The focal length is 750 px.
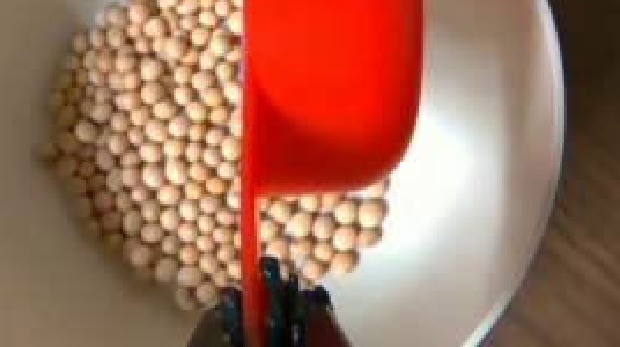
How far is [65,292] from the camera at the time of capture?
21.1 centimetres

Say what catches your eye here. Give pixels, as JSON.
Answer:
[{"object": "red scoop", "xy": [327, 28]}]

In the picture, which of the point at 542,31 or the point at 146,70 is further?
the point at 146,70

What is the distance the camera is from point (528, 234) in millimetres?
168

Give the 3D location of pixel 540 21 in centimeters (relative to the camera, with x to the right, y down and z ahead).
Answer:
(5.1, -3.4, 17.0)

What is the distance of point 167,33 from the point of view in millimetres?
232

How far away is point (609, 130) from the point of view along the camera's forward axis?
10.64 inches

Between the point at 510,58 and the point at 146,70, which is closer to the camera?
the point at 510,58

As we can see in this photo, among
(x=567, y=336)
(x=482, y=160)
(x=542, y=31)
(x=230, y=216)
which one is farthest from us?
(x=567, y=336)

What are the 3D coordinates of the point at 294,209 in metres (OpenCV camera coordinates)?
(-0.005, 0.010, 0.231)

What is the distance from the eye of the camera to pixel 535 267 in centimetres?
26.9

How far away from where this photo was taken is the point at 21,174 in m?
0.222

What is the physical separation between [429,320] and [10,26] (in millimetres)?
142

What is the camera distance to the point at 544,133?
0.561 ft

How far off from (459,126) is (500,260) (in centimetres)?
5.1

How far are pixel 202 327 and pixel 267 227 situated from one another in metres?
0.137

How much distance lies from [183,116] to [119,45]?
0.031m

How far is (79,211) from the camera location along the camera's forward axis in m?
0.230
